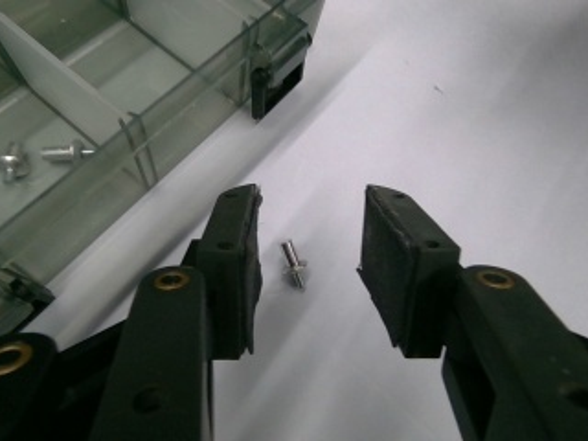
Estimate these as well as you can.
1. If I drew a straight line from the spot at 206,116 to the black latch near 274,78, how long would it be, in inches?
I get 1.0 inches.
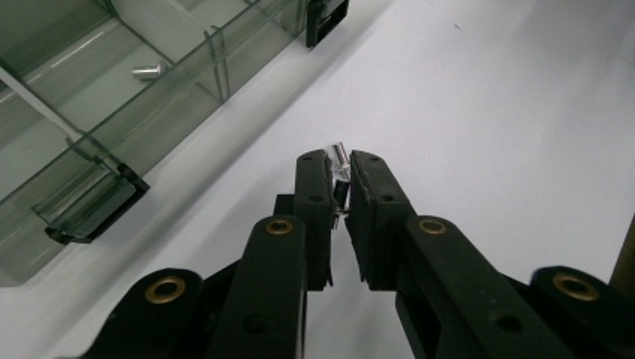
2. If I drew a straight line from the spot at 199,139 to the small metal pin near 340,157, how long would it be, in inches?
I get 2.3 inches.
